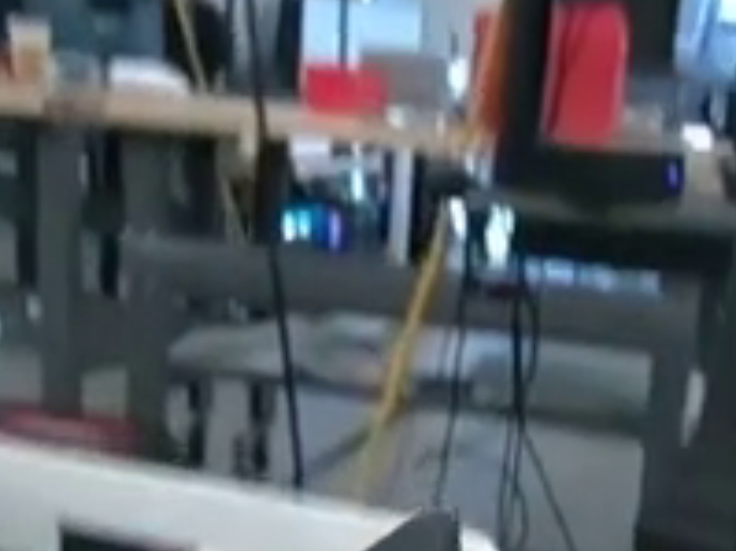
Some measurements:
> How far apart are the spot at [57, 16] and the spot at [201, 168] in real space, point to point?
Somewhere around 0.50 meters.
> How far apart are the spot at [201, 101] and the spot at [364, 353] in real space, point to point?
Somewhere around 0.67 meters.
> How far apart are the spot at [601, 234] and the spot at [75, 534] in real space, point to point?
Somewhere around 0.80 meters.
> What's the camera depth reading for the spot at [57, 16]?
Roughly 2.98 meters.
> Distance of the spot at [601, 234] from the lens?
I'd estimate 1.18 meters.
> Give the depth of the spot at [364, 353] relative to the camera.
Somewhere near 2.61 meters.
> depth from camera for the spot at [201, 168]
The depth is 2.89 meters.
